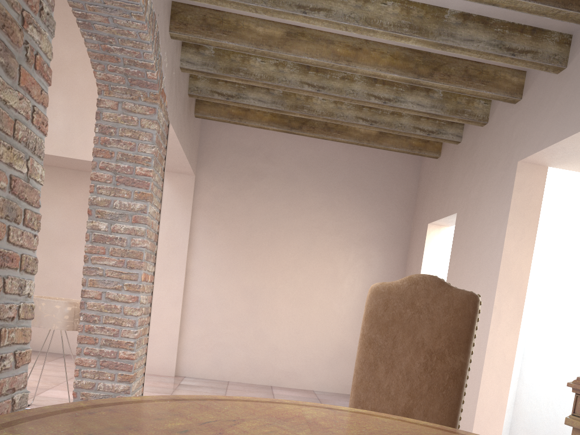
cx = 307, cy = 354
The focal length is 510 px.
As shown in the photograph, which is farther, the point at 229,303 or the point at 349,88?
the point at 229,303

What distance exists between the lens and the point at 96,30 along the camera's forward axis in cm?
292

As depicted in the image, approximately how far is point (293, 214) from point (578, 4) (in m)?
3.58

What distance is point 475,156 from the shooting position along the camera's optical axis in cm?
444

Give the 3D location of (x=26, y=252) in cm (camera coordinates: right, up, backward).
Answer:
(-92, 34, -169)

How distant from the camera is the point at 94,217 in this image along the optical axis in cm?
344

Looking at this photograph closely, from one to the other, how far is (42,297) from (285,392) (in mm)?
2744

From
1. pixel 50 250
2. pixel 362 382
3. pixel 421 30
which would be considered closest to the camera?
pixel 362 382

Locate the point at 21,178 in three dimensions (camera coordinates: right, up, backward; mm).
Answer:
(-884, 546, -1588)

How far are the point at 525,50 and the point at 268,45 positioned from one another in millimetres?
1665

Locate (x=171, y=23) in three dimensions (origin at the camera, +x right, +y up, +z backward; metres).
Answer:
(-0.90, 2.20, -3.41)

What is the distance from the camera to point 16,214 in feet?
5.14

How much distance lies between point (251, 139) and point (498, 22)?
10.4 ft

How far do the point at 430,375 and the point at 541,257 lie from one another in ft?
24.7

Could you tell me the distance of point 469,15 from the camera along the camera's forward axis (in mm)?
3105

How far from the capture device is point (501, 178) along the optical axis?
3.91m

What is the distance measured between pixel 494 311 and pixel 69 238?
5.06 metres

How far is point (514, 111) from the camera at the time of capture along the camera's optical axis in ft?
12.6

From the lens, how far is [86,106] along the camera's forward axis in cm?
548

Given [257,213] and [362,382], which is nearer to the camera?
[362,382]

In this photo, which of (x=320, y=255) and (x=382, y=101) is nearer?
(x=382, y=101)

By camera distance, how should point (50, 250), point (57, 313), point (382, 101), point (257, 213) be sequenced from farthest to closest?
point (50, 250) > point (257, 213) > point (382, 101) > point (57, 313)

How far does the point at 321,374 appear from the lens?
20.1 ft
